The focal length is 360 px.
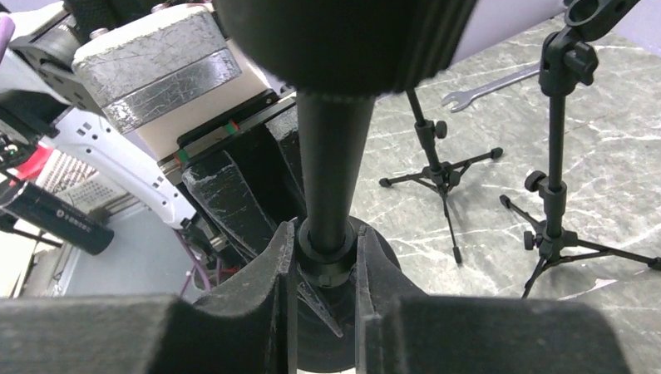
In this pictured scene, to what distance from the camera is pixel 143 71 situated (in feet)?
0.345

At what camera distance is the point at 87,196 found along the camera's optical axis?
946mm

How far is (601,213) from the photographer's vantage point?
17.16 inches

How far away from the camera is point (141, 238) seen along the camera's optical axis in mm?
814

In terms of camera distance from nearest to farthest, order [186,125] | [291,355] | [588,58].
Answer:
[291,355] < [186,125] < [588,58]

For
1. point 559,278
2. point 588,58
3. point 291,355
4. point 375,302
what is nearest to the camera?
point 375,302

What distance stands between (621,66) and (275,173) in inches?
25.83

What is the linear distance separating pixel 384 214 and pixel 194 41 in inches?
19.54

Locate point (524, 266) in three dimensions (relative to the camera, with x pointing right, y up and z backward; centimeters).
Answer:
(24.2, -9.9, -43.8)

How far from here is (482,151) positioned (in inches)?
22.56

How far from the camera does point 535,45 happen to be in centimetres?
67.2

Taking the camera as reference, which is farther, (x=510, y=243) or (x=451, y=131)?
(x=451, y=131)

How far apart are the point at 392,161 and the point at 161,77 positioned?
55.8 cm

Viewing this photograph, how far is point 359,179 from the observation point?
65.1 centimetres

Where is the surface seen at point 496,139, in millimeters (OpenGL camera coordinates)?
(271, 78, -575)

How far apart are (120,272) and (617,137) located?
925mm

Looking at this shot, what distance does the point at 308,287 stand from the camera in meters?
0.191

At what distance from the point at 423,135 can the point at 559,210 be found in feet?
0.574

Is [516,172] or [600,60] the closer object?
[516,172]

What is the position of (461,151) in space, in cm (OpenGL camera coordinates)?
(21.7, 5.9, -59.1)

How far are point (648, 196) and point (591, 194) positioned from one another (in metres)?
0.058

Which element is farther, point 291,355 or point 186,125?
point 186,125

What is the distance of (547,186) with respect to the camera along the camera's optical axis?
321 mm
